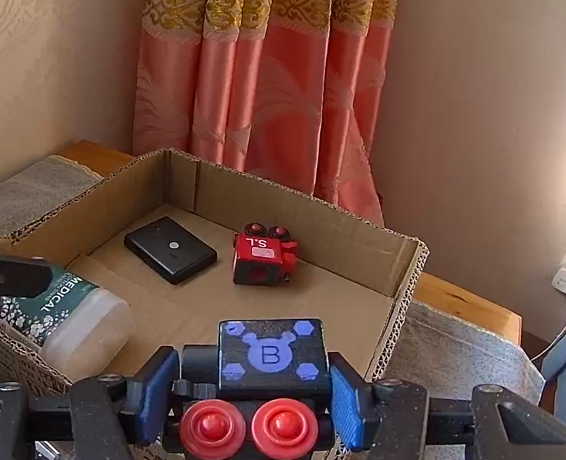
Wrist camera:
[request] Based on this photo, what's the distance between the black toy at <266, 385> and the spot at <484, 258> in inches? Number only.
[reply] 43.4
[request] Estimate how far from the lens the black toy at <266, 385> is. Use inches. Number only.
[reply] 4.9
[request] How far is it from the spot at <136, 0> over to the spot at <359, 337> in inches? Number only.
[reply] 19.9
[request] What's the camera depth reading for the spot at <136, 0> in inches? Number only.
[reply] 21.2
[request] Estimate the distance from the camera to the spot at <484, 258>. Use inches. Number only.
[reply] 43.1
[request] whats closer to the camera the spot at <447, 194> or the spot at <317, 259>
[reply] spot at <317, 259>
